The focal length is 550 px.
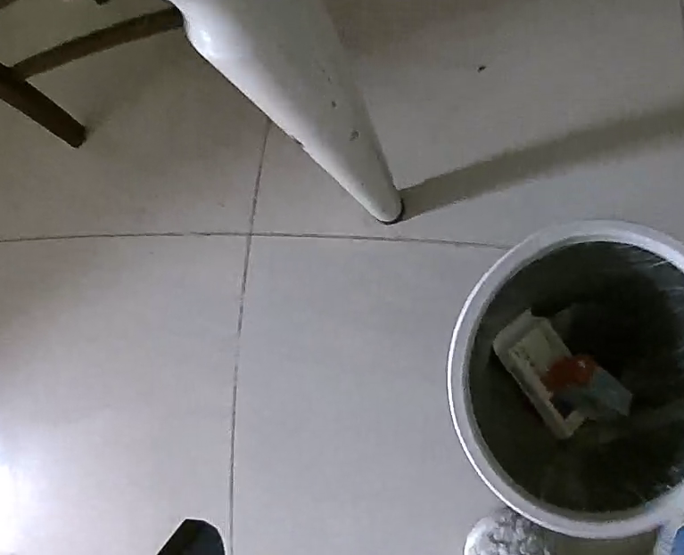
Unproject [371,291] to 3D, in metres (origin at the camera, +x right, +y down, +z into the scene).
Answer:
(0.037, 0.018, 0.691)

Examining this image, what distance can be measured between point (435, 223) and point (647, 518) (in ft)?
1.46

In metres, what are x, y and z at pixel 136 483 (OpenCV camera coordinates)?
(-0.318, 0.291, 0.739)

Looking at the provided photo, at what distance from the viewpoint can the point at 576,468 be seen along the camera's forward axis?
0.46 m

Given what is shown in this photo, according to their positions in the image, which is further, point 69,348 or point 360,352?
point 69,348

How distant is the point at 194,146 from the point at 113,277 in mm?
229

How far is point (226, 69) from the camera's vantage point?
0.29 m

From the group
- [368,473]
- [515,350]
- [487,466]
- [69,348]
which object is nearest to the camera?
[487,466]

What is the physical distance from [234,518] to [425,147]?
1.846 feet

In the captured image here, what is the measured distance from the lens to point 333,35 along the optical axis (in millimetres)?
313

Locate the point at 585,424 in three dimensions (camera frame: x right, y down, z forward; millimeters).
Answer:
(263, 157, 535)

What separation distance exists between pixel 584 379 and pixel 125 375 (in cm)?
63.0

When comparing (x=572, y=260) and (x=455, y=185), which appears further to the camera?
(x=455, y=185)

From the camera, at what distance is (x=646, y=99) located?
643mm

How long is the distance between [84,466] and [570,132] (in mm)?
866

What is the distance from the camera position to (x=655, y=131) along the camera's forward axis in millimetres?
634

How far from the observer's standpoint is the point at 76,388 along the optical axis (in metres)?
0.79

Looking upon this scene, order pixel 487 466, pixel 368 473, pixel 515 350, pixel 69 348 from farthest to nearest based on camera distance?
pixel 69 348
pixel 368 473
pixel 515 350
pixel 487 466

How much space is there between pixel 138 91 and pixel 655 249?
80.4cm

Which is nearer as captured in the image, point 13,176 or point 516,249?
point 516,249

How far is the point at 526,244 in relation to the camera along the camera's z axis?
40.8cm

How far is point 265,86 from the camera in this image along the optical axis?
30.6cm

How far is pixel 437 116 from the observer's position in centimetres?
70.8
